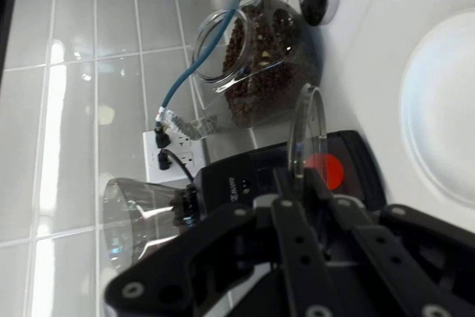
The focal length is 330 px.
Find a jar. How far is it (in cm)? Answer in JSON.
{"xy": [257, 69], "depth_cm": 49.5}
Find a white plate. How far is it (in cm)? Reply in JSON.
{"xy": [460, 83], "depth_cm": 25.0}
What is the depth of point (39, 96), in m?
0.713
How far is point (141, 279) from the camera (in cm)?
8.8
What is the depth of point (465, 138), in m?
0.254
